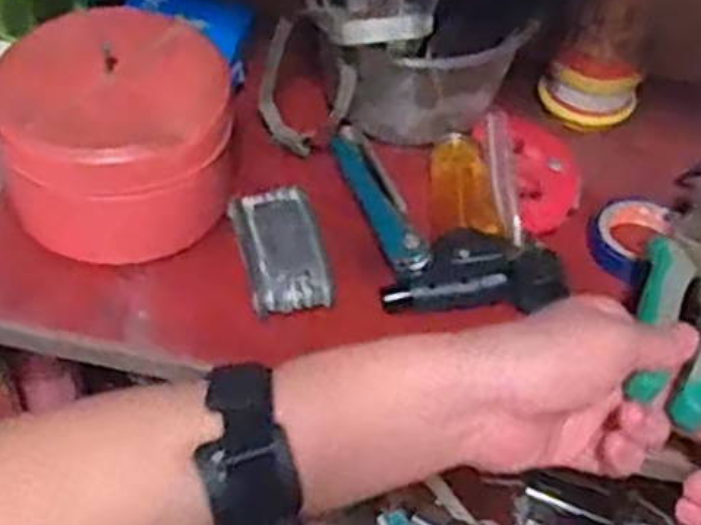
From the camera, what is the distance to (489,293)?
1.710ft

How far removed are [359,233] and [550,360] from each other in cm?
20.0

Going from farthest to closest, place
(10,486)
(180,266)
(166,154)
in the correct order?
(180,266) → (166,154) → (10,486)

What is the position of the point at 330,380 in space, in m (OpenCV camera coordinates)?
(-0.008, 0.045, 0.378)

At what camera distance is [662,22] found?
66.6 centimetres

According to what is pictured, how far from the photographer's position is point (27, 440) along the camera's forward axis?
347mm

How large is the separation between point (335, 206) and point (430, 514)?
0.40 meters

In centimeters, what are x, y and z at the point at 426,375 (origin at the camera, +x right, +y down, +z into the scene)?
(2.9, 4.3, 38.1)

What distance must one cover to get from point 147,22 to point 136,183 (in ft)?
0.33

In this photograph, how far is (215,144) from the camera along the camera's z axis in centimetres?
51.7

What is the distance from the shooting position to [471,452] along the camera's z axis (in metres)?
0.40

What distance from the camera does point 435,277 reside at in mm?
532

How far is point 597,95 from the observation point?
63.8 centimetres

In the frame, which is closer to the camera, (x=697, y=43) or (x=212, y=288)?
(x=212, y=288)

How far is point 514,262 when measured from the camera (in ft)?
1.74

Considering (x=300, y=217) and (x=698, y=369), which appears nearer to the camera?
(x=698, y=369)

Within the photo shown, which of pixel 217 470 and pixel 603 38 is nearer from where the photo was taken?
pixel 217 470

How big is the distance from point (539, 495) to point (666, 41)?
407mm

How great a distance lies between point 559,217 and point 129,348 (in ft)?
0.83

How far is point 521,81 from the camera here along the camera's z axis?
2.178 ft

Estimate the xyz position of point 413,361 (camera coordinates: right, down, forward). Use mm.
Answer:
(24, 38, 383)

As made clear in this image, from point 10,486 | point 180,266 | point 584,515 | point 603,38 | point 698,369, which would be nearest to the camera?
point 10,486

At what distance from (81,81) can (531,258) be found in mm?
253
